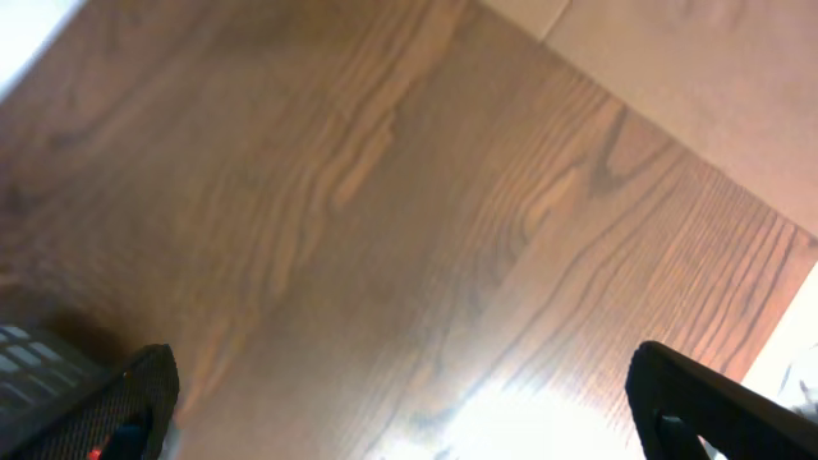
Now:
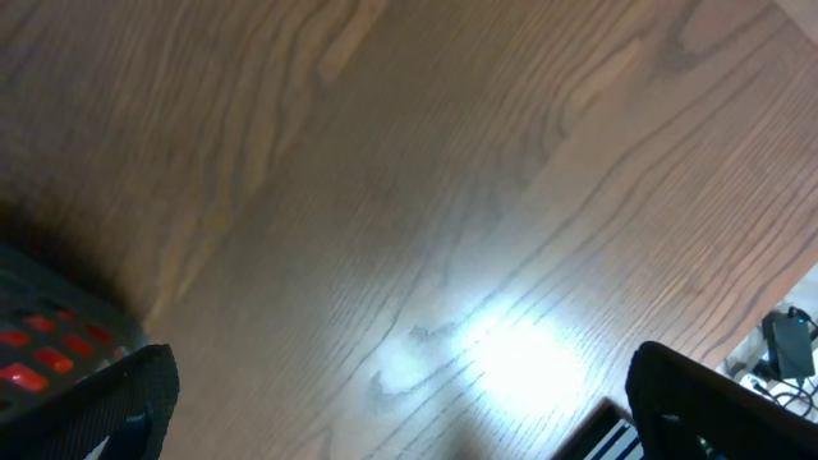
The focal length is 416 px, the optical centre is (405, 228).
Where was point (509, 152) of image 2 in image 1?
[483, 257]
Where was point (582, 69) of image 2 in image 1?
[534, 191]
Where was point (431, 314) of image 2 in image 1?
[428, 402]
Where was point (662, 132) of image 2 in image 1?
[607, 236]
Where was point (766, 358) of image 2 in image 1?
out of view
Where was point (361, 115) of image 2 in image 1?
[363, 233]
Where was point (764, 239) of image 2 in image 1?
[714, 322]
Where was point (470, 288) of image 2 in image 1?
[461, 375]
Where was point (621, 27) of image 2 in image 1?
[560, 160]
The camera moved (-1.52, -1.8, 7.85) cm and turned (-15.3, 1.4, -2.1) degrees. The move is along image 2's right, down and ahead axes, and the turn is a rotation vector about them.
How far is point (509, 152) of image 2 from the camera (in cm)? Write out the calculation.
In image 1: (483, 257)
Lens distortion: small
Corrected for the turn = (483, 257) rotated by (15.3, -1.4, 2.1) degrees = (475, 148)
Disparity in x = 475 − 509 = -34 px
Pixels from centre = 475 − 405 = 70 px
Depth = (focal length × move right − pixels from centre × move ahead) ÷ disparity = (416 × (-1.52) − 70 × 7.85) ÷ (-34) = (-632.32 − 549.5) ÷ (-34) = -1181.82 ÷ (-34) = 34.8 cm
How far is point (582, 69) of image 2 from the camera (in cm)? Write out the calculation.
In image 1: (534, 191)
Lens distortion: small
Corrected for the turn = (534, 191) rotated by (15.3, -1.4, 2.1) degrees = (534, 79)
Disparity in x = 534 − 582 = -48 px
Pixels from centre = 534 − 405 = 129 px
Depth = (focal length × move right − pixels from centre × move ahead) ÷ disparity = (416 × (-1.52) − 129 × 7.85) ÷ (-48) = (-632.32 − 1012.65) ÷ (-48) = -1644.97 ÷ (-48) = 34.3 cm
